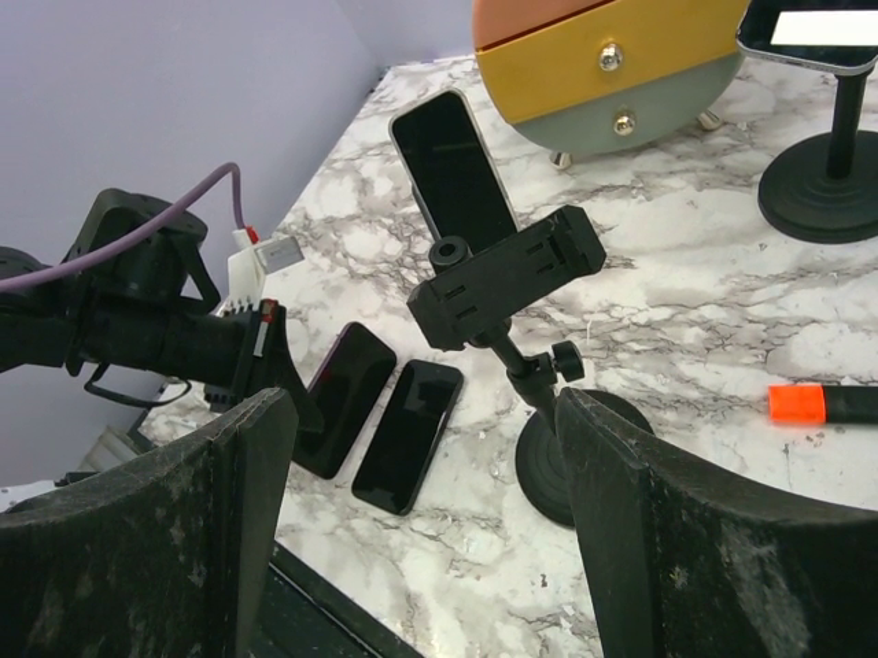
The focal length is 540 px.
Would a small leftward step of the gripper, as seen by the wrist camera, shrink its side-to-side gap to the black phone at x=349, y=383?
Answer:
yes
Say the small stand at x=818, y=188 is blown rightward. Does it drift toward the edge or the middle of the image?
Answer:
the edge
Is the small stand at x=818, y=188 closer to the image's left edge than to its right edge?
Answer:
no
